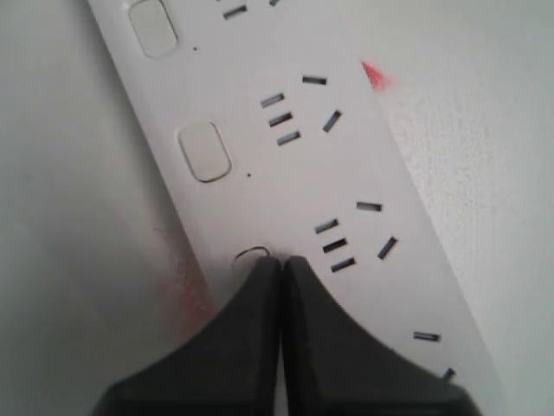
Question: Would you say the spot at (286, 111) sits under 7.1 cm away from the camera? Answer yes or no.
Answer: no

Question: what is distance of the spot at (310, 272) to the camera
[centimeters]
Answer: 10.5 cm

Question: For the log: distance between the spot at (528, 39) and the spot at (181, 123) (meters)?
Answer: 0.129 m

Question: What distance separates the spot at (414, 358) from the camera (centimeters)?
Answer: 12.9 cm

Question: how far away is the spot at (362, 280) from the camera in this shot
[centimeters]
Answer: 13.0 cm

